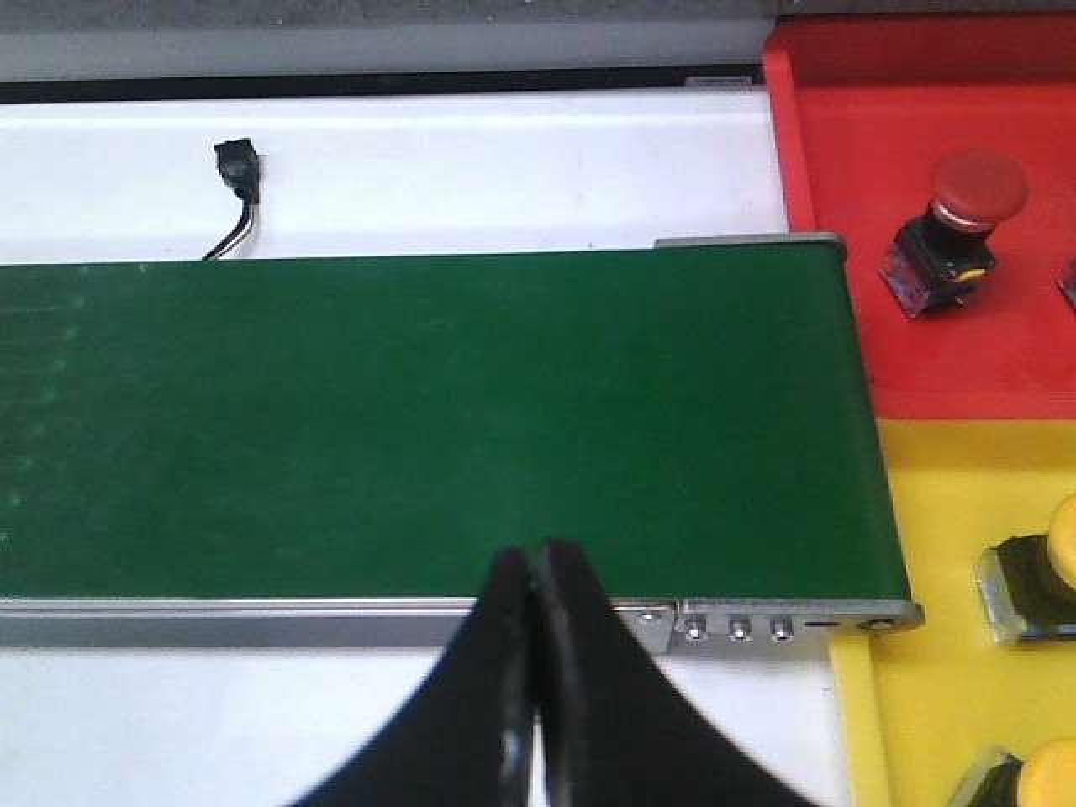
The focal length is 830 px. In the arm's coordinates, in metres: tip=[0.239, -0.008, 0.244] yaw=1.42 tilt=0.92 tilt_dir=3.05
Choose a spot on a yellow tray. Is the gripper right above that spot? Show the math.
Yellow tray: at (935, 693)
Spot straight below the gripper: (599, 773)
Error right in the image ~ 0.127 m
Error up in the image ~ 0.034 m
Image right, in the arm's axes = (cos(yaw), sin(yaw)) = (cos(1.42), sin(1.42)) = (0.150, 0.989)
Image up, in the arm's axes = (-sin(yaw), cos(yaw)) = (-0.989, 0.150)
Move = error right * image right + error up * image up = 0.127 * (0.150, 0.989) + 0.034 * (-0.989, 0.150) = (-0.015, 0.131) m
New position = tip + move = (0.239, -0.008) + (-0.015, 0.131) = (0.224, 0.123) m
Length of the move = sqrt((-0.015)**2 + 0.131**2) = 0.132 m
Lined up (within 0.02 m)? 0.132 >= 0.02, so no
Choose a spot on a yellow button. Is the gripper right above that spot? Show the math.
Yellow button: at (1063, 525)
Spot straight below the gripper: (599, 773)
Error right in the image ~ 0.156 m
Error up in the image ~ 0.069 m
Image right, in the arm's axes = (cos(yaw), sin(yaw)) = (cos(1.42), sin(1.42)) = (0.150, 0.989)
Image up, in the arm's axes = (-sin(yaw), cos(yaw)) = (-0.989, 0.150)
Move = error right * image right + error up * image up = 0.156 * (0.150, 0.989) + 0.069 * (-0.989, 0.150) = (-0.045, 0.165) m
New position = tip + move = (0.239, -0.008) + (-0.045, 0.165) = (0.194, 0.157) m
Length of the move = sqrt((-0.045)**2 + 0.165**2) = 0.171 m
Lined up (within 0.02 m)? 0.171 >= 0.02, so no
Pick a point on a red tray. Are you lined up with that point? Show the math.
Red tray: at (876, 96)
Spot straight below the gripper: (599, 773)
Error right in the image ~ 0.175 m
Error up in the image ~ 0.351 m
Image right, in the arm's axes = (cos(yaw), sin(yaw)) = (cos(1.42), sin(1.42)) = (0.150, 0.989)
Image up, in the arm's axes = (-sin(yaw), cos(yaw)) = (-0.989, 0.150)
Move = error right * image right + error up * image up = 0.175 * (0.150, 0.989) + 0.351 * (-0.989, 0.150) = (-0.321, 0.226) m
New position = tip + move = (0.239, -0.008) + (-0.321, 0.226) = (-0.082, 0.218) m
Length of the move = sqrt((-0.321)**2 + 0.226**2) = 0.393 m
Lined up (within 0.02 m)? 0.393 >= 0.02, so no
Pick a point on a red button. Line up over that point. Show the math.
Red button: at (981, 185)
Spot straight below the gripper: (599, 773)
Error right in the image ~ 0.169 m
Error up in the image ~ 0.213 m
Image right, in the arm's axes = (cos(yaw), sin(yaw)) = (cos(1.42), sin(1.42)) = (0.150, 0.989)
Image up, in the arm's axes = (-sin(yaw), cos(yaw)) = (-0.989, 0.150)
Move = error right * image right + error up * image up = 0.169 * (0.150, 0.989) + 0.213 * (-0.989, 0.150) = (-0.185, 0.199) m
New position = tip + move = (0.239, -0.008) + (-0.185, 0.199) = (0.054, 0.191) m
Length of the move = sqrt((-0.185)**2 + 0.199**2) = 0.272 m
Lined up to begin with (within 0.02 m)? 0.272 >= 0.02, so no
